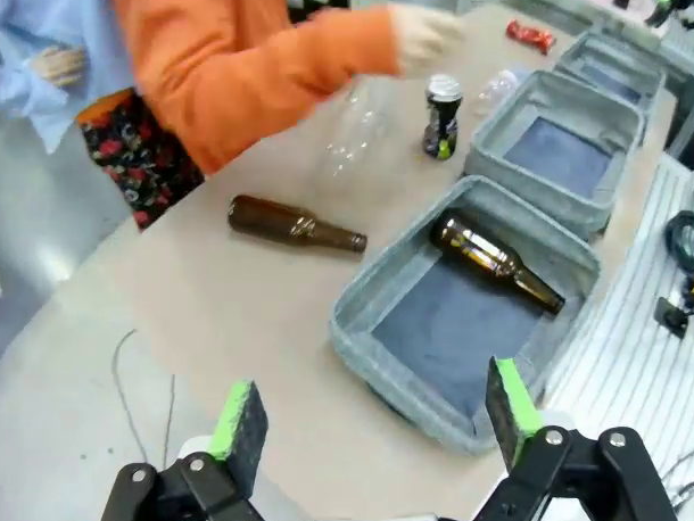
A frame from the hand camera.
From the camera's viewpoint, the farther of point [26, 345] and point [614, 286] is point [26, 345].
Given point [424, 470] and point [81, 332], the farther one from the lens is point [81, 332].
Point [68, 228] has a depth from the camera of 1686 mm.
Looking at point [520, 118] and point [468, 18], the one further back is point [468, 18].
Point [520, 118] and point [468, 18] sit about 462 mm from each other.
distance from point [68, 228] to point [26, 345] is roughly 600 mm
